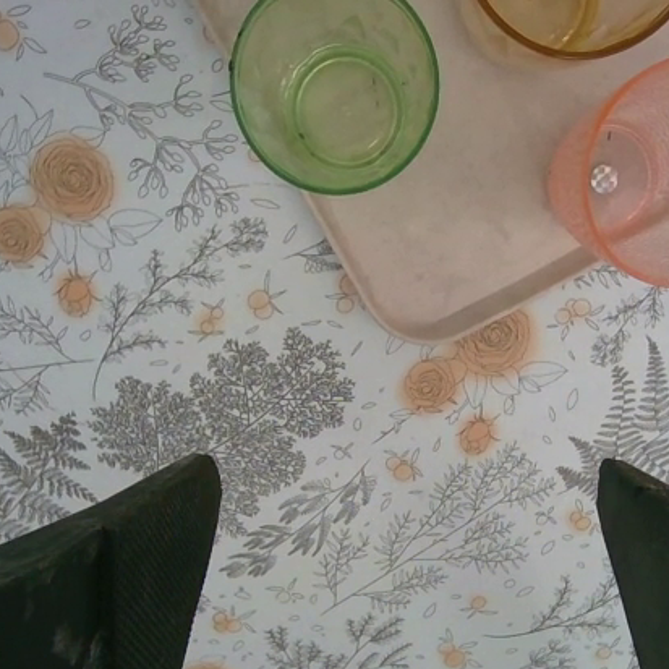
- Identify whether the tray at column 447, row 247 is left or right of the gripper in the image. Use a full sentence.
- From the hand's current position, the tray at column 447, row 247 is to the right.
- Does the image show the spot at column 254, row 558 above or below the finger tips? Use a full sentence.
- The spot at column 254, row 558 appears below the finger tips in the image.
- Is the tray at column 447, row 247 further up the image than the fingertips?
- Yes.
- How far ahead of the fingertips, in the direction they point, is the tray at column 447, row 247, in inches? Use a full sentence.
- In the pointing direction, the distance still to close between the jaws and the tray at column 447, row 247 is 6.9 inches.
